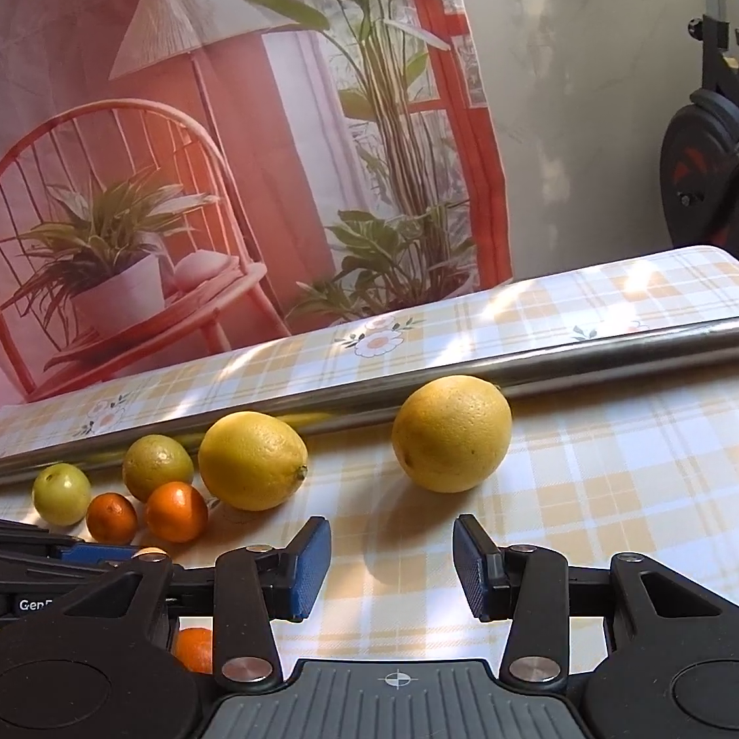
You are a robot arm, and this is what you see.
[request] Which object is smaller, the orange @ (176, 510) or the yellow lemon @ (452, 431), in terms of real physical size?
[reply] The orange.
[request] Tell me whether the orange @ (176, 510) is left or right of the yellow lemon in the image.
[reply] Left.
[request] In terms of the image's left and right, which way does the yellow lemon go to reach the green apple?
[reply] Left.
